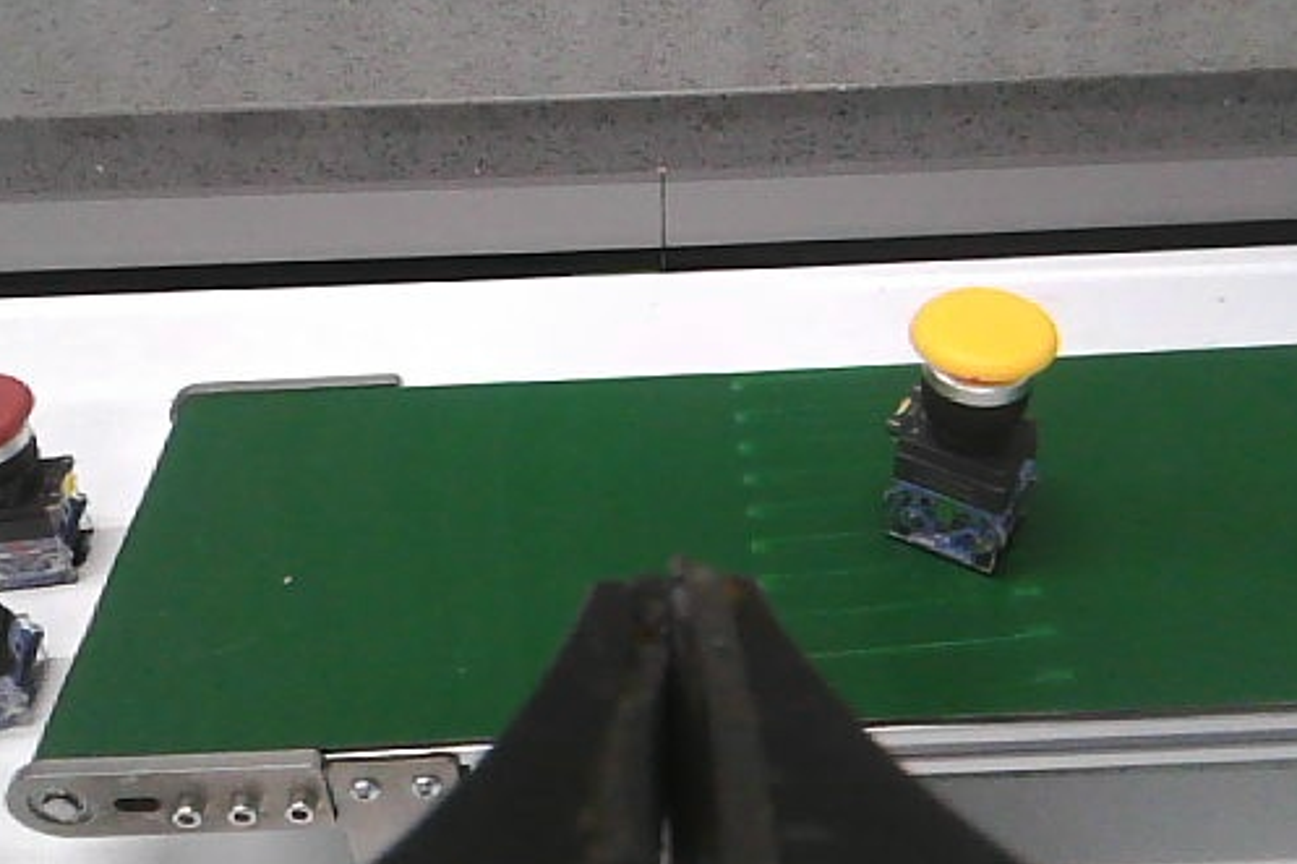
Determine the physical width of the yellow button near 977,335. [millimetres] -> 39 mm
